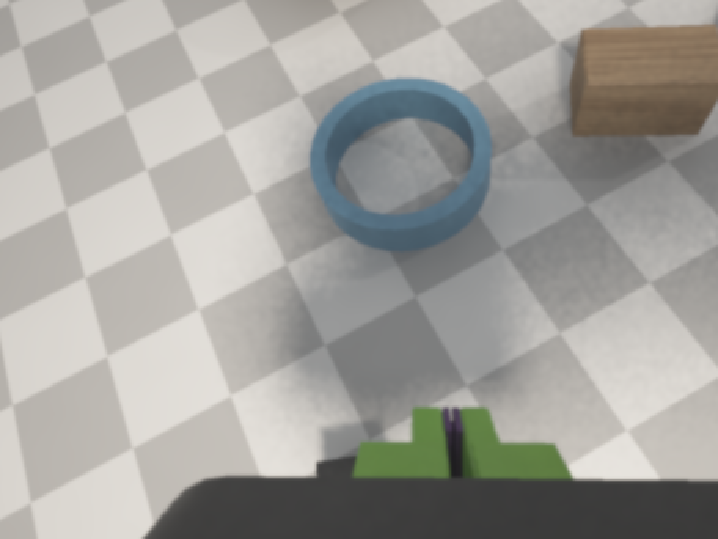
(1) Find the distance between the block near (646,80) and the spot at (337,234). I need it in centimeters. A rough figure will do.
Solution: Just about 17cm.
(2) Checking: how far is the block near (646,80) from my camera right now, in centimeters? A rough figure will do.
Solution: Roughly 24cm from the viewpoint.
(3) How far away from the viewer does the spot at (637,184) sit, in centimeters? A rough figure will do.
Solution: 27cm, roughly.
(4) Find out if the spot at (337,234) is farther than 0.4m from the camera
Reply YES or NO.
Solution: NO
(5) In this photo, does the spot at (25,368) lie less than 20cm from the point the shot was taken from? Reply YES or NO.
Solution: NO
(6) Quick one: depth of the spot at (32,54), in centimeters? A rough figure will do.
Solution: I'd estimate 39cm.
